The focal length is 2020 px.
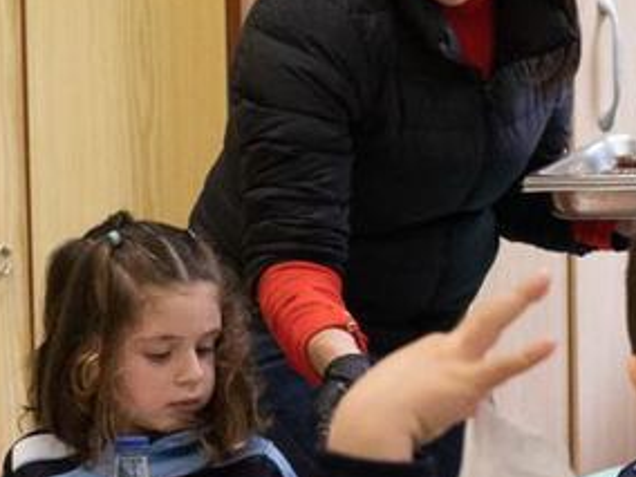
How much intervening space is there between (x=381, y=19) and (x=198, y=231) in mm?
475

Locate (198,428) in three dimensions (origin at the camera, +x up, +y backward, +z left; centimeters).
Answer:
(-24, -254, 15)

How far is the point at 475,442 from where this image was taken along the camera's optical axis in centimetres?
125

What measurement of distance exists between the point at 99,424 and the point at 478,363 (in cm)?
144

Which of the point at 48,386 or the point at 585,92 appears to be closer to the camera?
the point at 48,386

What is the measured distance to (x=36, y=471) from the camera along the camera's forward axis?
253 centimetres

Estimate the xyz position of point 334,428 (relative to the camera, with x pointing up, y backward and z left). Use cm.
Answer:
(-10, -110, -1)

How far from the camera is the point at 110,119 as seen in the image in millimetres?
3807

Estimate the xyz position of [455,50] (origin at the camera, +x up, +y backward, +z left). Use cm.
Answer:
(24, -256, -17)

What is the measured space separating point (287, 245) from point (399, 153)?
0.23 m

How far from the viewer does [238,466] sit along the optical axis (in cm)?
254

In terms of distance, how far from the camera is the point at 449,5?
8.41ft

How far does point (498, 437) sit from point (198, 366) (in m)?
1.29

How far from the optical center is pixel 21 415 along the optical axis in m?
3.67

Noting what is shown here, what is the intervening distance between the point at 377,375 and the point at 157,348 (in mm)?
1402

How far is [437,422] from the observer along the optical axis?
3.65 ft

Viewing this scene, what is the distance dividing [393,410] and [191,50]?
2.85 metres

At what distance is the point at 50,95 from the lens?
374 centimetres

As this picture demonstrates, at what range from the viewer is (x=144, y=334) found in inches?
98.8

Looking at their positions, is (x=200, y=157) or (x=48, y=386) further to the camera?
(x=200, y=157)
